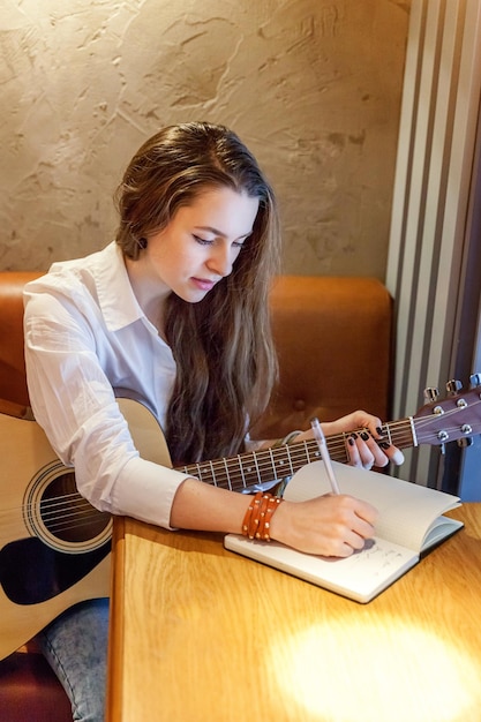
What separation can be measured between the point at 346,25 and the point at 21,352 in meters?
1.00

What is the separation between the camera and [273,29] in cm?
165

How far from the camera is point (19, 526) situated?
1.25m

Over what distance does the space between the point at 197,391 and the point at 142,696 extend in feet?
2.28

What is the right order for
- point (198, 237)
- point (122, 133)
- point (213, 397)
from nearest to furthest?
point (198, 237) < point (213, 397) < point (122, 133)

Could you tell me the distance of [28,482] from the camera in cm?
127

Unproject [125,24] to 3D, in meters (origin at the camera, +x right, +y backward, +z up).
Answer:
(-0.25, -1.62, 0.72)

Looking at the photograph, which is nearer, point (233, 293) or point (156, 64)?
point (233, 293)

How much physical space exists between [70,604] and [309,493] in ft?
1.46

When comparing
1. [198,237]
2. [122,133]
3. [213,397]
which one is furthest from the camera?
[122,133]

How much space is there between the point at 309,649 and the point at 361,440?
43 centimetres

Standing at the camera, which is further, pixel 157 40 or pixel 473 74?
pixel 157 40

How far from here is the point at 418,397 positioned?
1630mm

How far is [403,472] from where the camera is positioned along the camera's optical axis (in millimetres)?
1728

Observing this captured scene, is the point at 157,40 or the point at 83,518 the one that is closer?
the point at 83,518

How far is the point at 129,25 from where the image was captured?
5.31ft

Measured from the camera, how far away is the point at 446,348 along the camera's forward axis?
1.47m

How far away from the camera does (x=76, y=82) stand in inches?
64.8

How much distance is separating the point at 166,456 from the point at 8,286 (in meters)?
0.60

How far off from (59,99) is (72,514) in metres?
0.92

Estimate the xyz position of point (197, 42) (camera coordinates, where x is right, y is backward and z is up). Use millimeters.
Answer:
(-93, -1644, 694)

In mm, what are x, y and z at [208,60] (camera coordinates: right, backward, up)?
(-71, -1657, 659)

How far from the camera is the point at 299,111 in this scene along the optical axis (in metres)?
1.71
